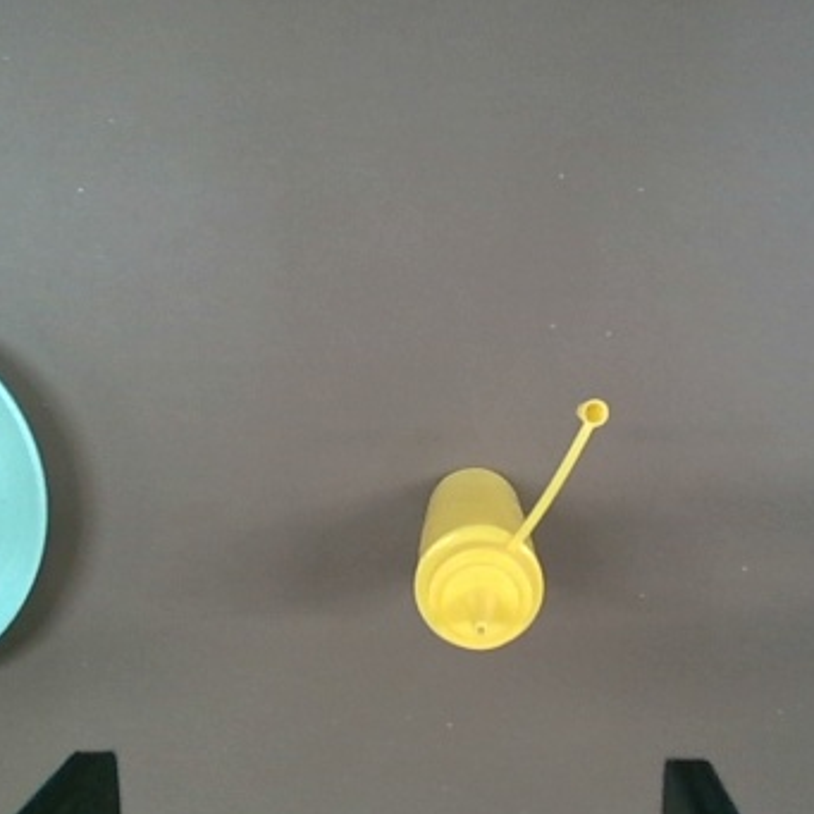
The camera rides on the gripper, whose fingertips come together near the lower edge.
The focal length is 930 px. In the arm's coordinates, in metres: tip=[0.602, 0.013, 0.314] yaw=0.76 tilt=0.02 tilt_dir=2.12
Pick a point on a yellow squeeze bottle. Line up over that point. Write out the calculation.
Yellow squeeze bottle: at (481, 583)
Going straight down, the gripper lands at: (426, 554)
Gap right in the image ≈ 0.019 m
Gap up in the image ≈ -0.006 m
Image right, in the arm's axes = (cos(yaw), sin(yaw)) = (cos(0.76), sin(0.76)) = (0.725, 0.689)
Image up, in the arm's axes = (-sin(yaw), cos(yaw)) = (-0.689, 0.725)
Move = gap right × image right + gap up × image up = 0.019 × (0.725, 0.689) + (-0.006) × (-0.689, 0.725) = (0.018, 0.009) m
Goal = tip + move = (0.602, 0.013) + (0.018, 0.009) = (0.620, 0.022) m
Length of the move = √(0.018² + 0.009²) = 0.02012 m
Lined up to begin with (within 0.02 m)? 0.02012 ≥ 0.02, so no
